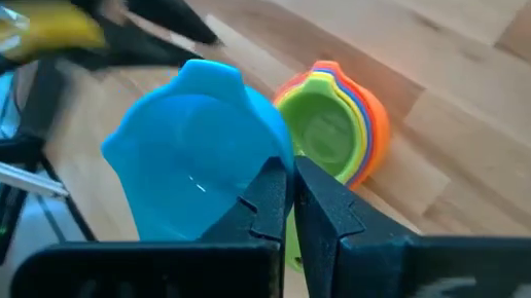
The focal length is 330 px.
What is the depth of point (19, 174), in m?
0.514
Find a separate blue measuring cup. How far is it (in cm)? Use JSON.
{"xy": [196, 139], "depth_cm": 11.7}
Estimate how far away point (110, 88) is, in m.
0.467
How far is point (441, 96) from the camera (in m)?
0.237
